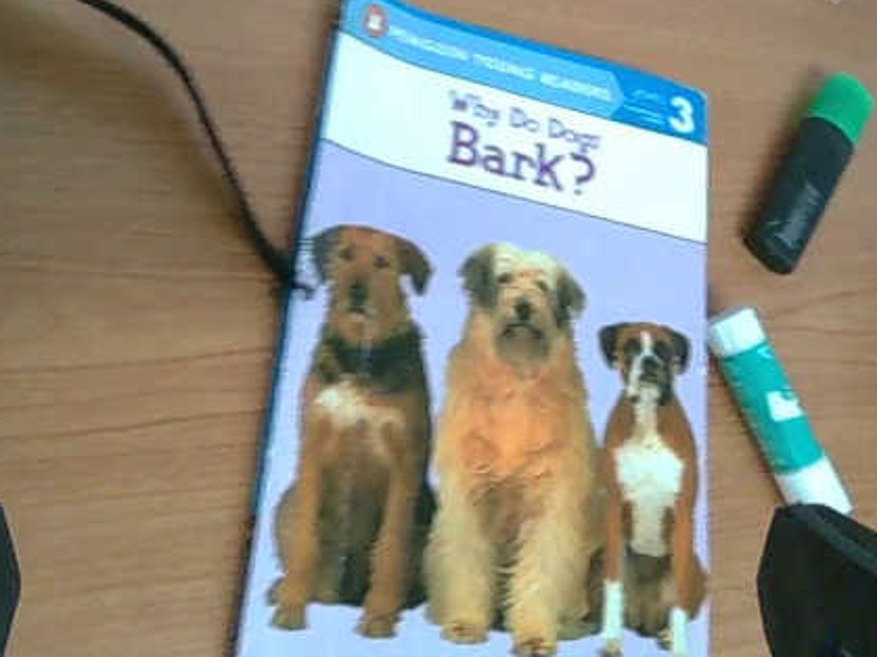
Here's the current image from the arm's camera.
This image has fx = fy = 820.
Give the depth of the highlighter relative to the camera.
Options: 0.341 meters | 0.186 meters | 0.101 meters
0.341 meters
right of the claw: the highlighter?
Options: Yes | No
Yes
